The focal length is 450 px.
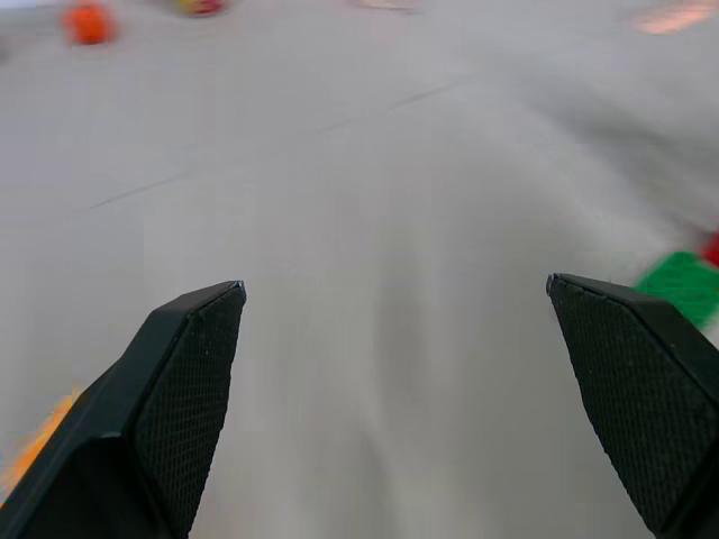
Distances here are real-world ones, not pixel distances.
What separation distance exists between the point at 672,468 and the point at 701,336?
20mm

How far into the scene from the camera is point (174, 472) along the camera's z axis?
0.064 meters

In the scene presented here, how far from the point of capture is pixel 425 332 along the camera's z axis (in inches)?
8.26

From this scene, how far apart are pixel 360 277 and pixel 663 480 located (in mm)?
176

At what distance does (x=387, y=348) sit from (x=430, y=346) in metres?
0.020

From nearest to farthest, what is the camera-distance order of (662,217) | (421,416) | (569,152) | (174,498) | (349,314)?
(174,498) → (421,416) → (349,314) → (662,217) → (569,152)

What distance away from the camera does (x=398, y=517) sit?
0.511 ft

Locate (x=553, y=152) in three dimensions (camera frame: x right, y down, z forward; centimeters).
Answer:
(13.9, -8.4, 31.3)

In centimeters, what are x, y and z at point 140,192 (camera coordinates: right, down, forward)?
(-13.6, -4.9, 27.9)

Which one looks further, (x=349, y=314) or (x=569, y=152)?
(x=569, y=152)

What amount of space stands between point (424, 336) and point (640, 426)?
0.461 ft

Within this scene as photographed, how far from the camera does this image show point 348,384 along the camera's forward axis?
7.50 inches

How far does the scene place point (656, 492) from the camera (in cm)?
6.5

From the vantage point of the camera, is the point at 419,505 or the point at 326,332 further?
the point at 326,332

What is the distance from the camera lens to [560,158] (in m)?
0.308

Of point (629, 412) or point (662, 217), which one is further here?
point (662, 217)

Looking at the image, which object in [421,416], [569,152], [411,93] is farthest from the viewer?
[411,93]

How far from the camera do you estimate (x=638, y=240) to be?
0.832 feet

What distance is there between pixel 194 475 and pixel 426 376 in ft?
0.450

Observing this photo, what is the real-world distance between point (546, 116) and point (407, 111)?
110 mm

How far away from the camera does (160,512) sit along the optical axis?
6.1 cm

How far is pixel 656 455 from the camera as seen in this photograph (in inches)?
2.56

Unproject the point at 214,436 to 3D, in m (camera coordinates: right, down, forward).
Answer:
(-0.025, 0.029, 0.078)
